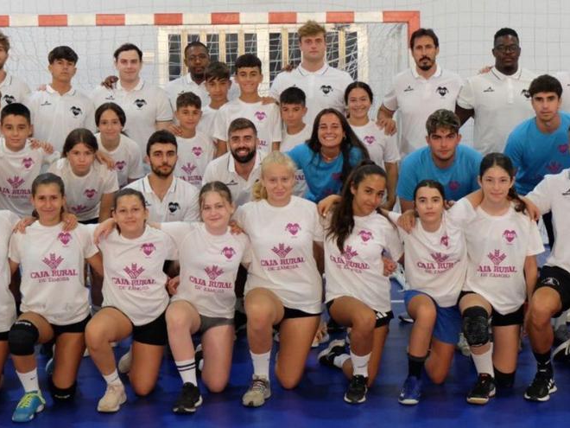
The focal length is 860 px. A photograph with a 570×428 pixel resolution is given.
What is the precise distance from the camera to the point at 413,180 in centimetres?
568

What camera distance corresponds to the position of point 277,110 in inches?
260

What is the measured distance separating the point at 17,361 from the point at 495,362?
9.00 feet

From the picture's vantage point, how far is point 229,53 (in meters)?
8.61

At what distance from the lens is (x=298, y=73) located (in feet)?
22.9

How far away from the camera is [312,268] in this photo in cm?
528

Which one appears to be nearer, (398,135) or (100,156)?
(100,156)

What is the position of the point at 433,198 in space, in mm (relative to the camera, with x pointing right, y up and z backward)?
(865, 90, -4973)

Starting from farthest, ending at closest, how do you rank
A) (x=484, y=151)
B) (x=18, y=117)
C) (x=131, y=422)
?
1. (x=484, y=151)
2. (x=18, y=117)
3. (x=131, y=422)

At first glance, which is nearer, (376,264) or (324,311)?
(376,264)

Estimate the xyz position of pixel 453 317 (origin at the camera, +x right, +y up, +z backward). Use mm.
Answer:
(1008, -619, -5115)

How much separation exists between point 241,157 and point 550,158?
215 centimetres

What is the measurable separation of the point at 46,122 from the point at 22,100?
0.28m

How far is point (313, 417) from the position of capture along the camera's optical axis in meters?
4.65

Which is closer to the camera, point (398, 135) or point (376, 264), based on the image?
point (376, 264)

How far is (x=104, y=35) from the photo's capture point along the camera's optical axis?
8772 millimetres

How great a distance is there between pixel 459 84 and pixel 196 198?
2497 millimetres

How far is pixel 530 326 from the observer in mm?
4956

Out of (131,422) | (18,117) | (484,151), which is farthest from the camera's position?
(484,151)

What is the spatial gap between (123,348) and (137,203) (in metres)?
1.33

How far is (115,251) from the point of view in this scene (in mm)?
5069

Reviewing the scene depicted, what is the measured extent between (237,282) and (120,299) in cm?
96

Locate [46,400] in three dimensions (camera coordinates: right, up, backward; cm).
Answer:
(-138, -108, -495)
